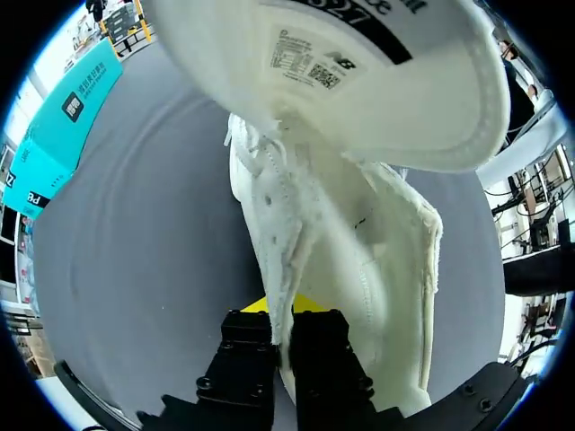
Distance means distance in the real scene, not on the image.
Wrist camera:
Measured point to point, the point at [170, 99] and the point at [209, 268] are 249 mm apart.
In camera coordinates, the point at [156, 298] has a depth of 134 mm.
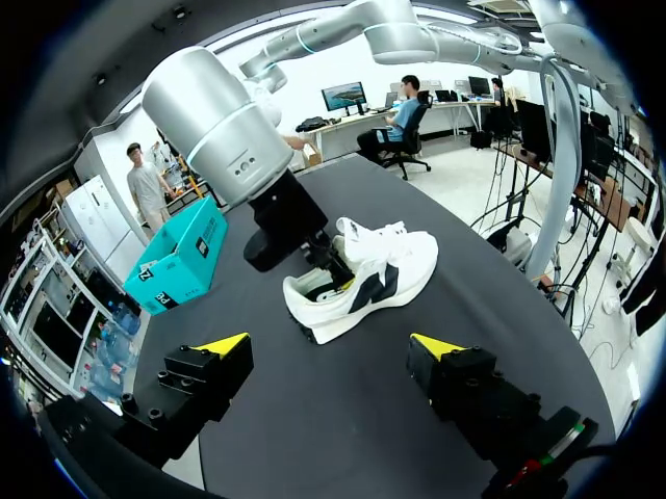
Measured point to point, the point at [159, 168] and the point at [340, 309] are 3830 mm apart.
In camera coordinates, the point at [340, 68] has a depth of 2339 mm.
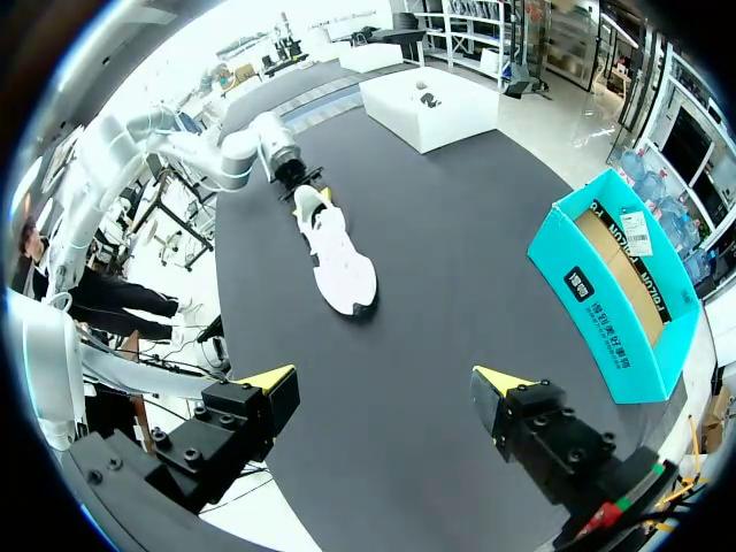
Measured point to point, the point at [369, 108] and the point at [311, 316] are 747 mm apart.
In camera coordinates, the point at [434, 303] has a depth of 435 mm.
